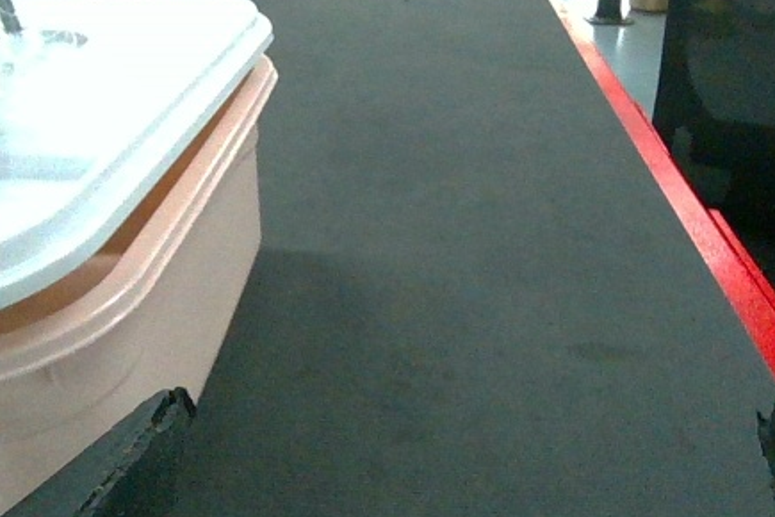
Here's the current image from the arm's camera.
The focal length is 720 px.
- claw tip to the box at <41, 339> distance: 16.8 cm.
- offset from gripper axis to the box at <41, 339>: Left 12.2 cm and down 6.3 cm.
